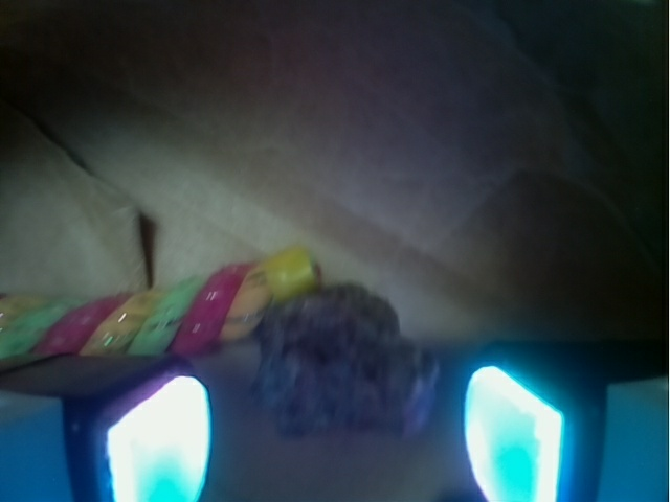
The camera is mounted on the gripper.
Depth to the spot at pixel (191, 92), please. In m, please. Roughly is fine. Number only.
0.09
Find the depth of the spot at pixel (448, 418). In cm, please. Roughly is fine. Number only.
8
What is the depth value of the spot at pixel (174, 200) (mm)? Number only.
92
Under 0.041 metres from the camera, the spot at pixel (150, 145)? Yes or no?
no
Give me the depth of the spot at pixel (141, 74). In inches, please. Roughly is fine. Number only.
3
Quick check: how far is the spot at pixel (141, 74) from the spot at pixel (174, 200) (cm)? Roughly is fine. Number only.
3
